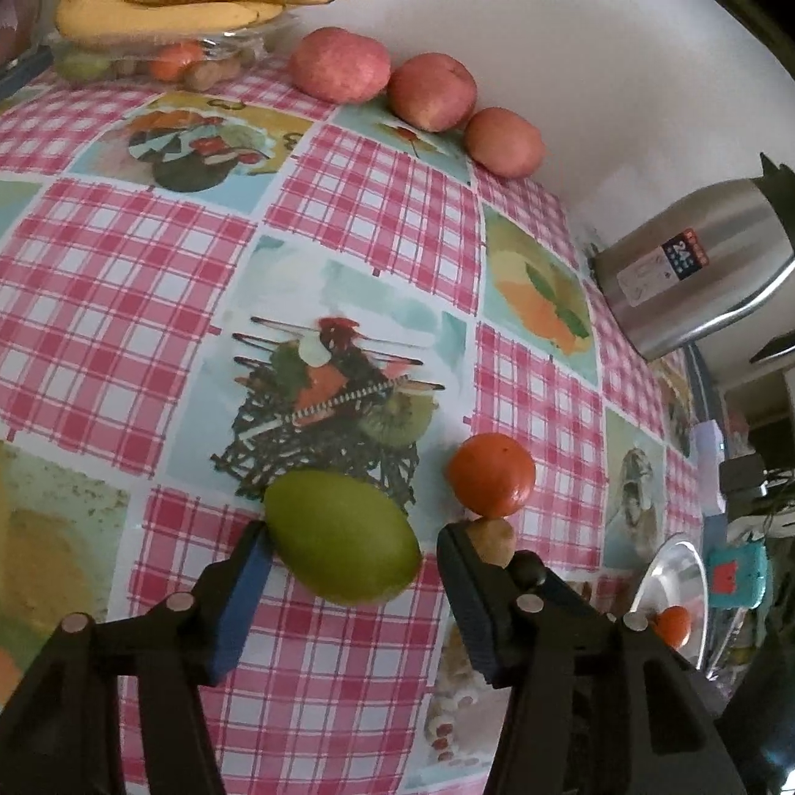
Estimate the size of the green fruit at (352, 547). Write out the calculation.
True size ≈ 5.1 cm
Edges: (281, 475), (398, 593)
Apparent size = √((398 − 281)² + (593 − 475)²) = 166 px
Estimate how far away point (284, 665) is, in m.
0.116
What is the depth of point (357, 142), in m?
0.198
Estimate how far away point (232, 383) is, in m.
0.135
